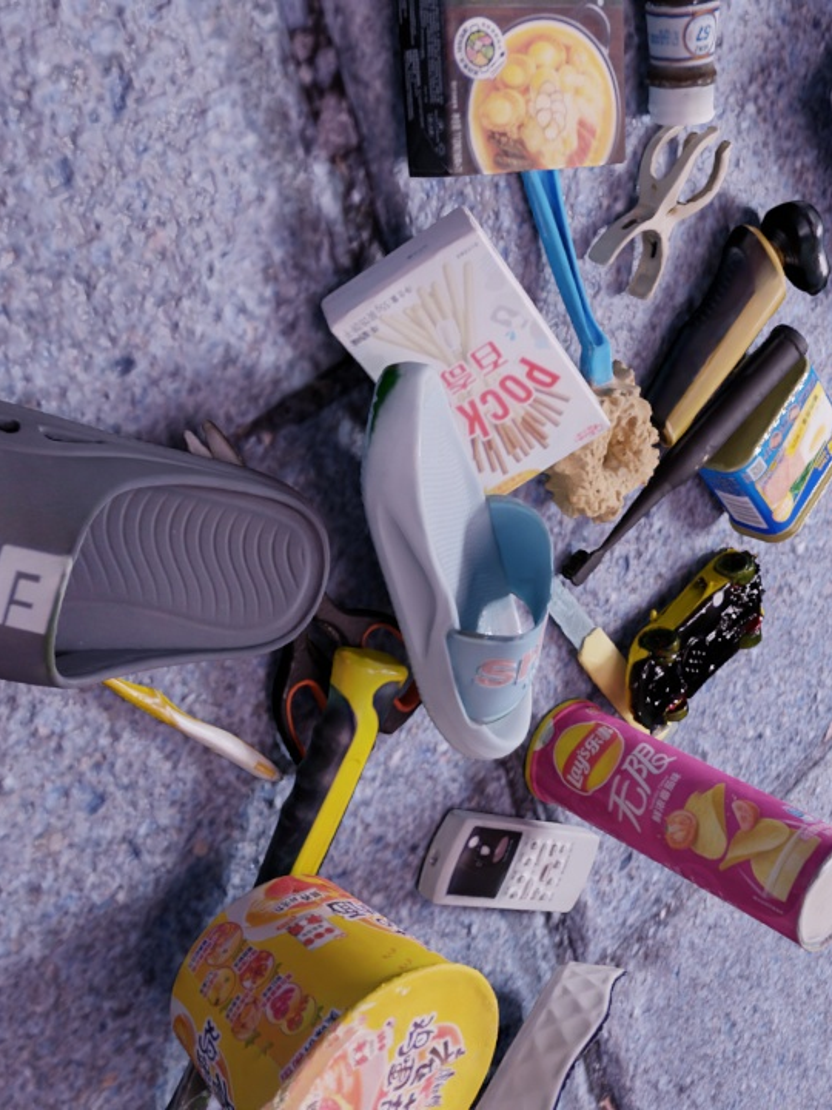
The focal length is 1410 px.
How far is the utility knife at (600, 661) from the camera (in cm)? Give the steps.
Edges: (548, 607), (642, 727)
Real size across the line of sight ≈ 9.9 cm
Apparent size = √((642 − 548)² + (727 − 607)²) = 152 px
Distance = focal length × real size / apparent size = 1410 × 9.9 / 152 = 91.8 cm
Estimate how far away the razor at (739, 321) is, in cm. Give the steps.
Edges: (820, 217), (647, 398)
Real size across the line of sight ≈ 15.3 cm
Apparent size = √((820 − 647)² + (398 − 217)²) = 250 px
Distance = focal length × real size / apparent size = 1410 × 15.3 / 250 = 86.3 cm
